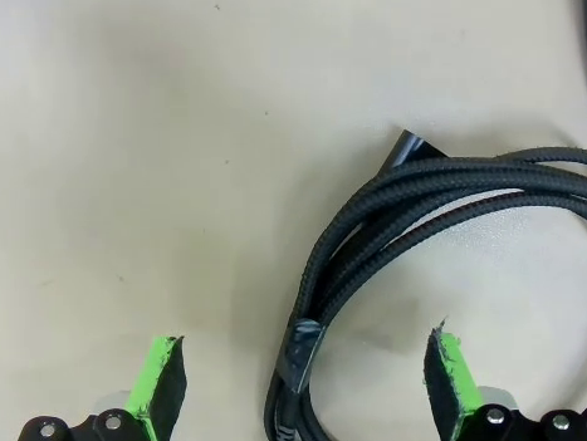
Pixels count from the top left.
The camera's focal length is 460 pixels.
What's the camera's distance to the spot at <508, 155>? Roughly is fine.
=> 13 centimeters
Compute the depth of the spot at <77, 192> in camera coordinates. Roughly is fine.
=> 15 centimeters
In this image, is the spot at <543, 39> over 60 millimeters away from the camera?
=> Yes
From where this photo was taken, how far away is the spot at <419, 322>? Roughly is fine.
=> 16 centimeters
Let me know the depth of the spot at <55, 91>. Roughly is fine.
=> 14 centimeters
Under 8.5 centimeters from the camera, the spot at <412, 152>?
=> No
